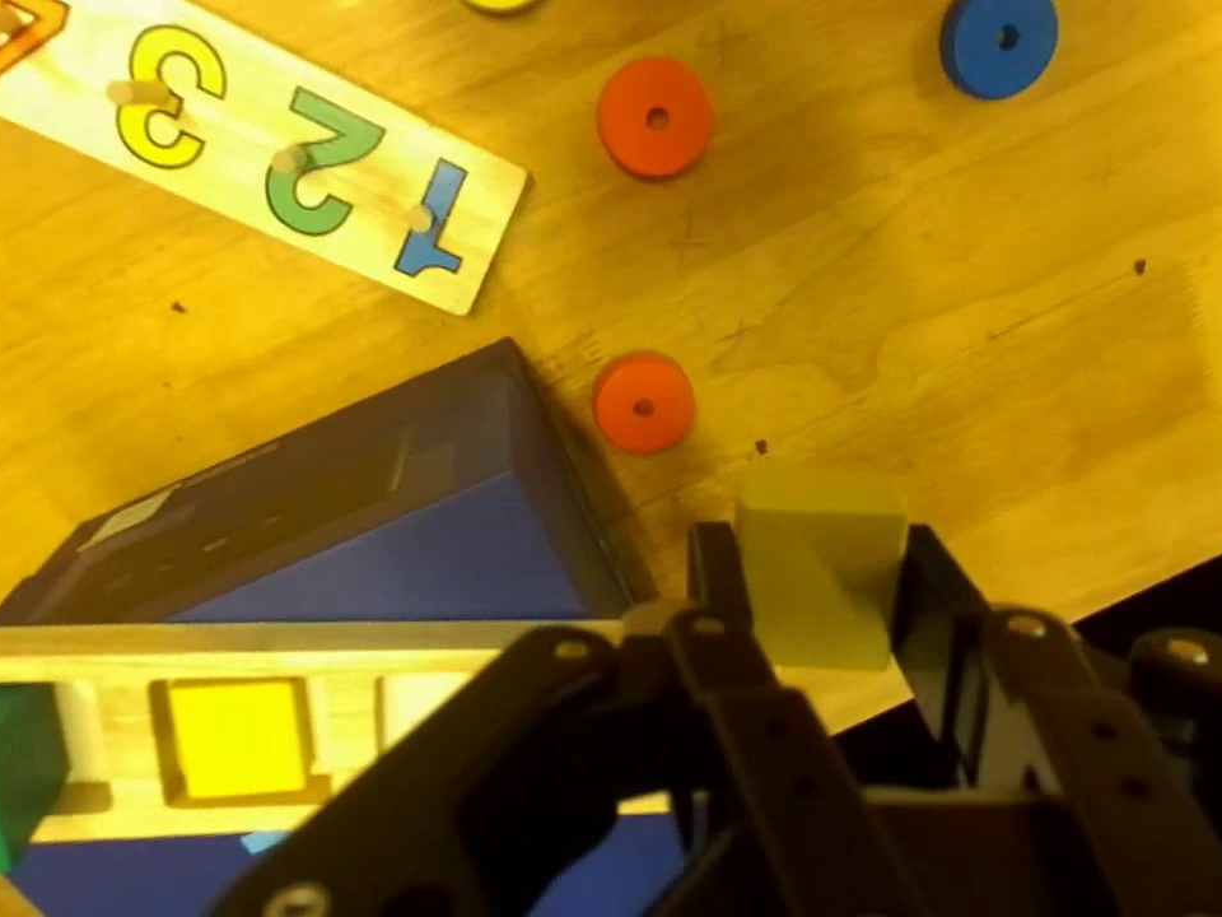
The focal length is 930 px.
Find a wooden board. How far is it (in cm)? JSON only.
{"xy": [379, 673], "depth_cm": 22.4}
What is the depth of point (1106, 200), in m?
0.34
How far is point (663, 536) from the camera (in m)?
0.38
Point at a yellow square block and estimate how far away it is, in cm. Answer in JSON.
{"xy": [238, 730], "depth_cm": 22.5}
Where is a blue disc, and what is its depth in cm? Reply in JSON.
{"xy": [1007, 46], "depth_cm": 31.0}
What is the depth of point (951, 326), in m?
0.36
